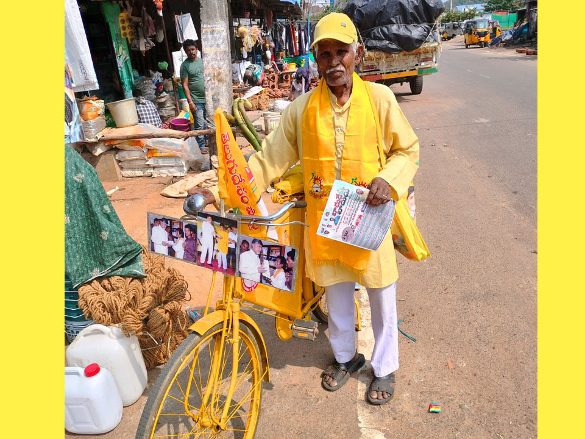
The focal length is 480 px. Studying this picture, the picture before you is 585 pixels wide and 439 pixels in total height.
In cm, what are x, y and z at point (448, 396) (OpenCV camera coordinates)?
(84, 95, 258)

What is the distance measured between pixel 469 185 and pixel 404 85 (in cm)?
1128

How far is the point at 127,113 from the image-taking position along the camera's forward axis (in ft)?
24.2

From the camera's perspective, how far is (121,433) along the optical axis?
96.7 inches

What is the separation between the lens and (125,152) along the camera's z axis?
6875mm

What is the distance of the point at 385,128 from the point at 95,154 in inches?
215

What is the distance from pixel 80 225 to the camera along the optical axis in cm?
280

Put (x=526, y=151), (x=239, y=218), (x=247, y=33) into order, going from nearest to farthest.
(x=239, y=218)
(x=526, y=151)
(x=247, y=33)

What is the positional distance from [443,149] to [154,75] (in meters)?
6.15

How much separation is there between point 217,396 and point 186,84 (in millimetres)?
6691

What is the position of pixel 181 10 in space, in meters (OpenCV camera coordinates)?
(-2.54, -4.79, 11.09)

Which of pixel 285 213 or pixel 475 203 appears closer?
pixel 285 213

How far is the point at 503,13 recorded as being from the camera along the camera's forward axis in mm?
41990

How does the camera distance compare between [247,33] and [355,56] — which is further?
[247,33]

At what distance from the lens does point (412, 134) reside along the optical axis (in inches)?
90.6

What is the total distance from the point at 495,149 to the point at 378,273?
225 inches

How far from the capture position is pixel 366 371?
285 cm

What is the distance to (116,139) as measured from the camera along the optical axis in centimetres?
652

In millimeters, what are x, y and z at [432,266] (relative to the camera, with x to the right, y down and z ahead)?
(1170, 388, 3999)

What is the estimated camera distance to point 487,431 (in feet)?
7.63

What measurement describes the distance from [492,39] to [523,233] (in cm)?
3350

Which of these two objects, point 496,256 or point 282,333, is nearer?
point 282,333

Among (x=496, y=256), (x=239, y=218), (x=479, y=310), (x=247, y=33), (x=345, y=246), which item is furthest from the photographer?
(x=247, y=33)
